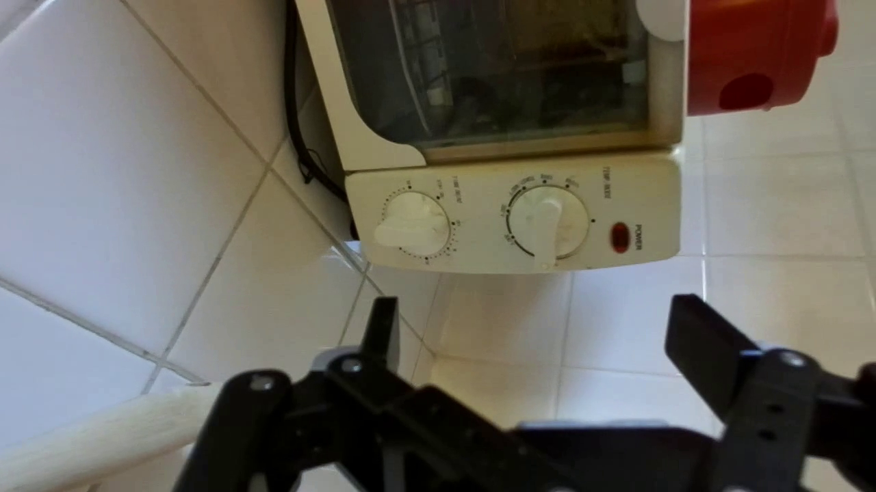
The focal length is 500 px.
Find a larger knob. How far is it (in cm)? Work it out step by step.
Location: (412, 229)
Opposite edges: (385, 214), (449, 233)
Size in pixels = √((449 - 385)² + (233 - 214)²) = 67 px
Real size ≈ 3.9 cm
Depth = focal length · real size / size in pixels = 500 · 3.9 / 67 = 29.1 cm
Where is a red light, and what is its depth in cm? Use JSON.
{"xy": [619, 229], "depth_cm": 24.1}
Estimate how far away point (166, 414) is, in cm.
17.2
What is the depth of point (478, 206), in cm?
26.2
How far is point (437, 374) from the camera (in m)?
0.444
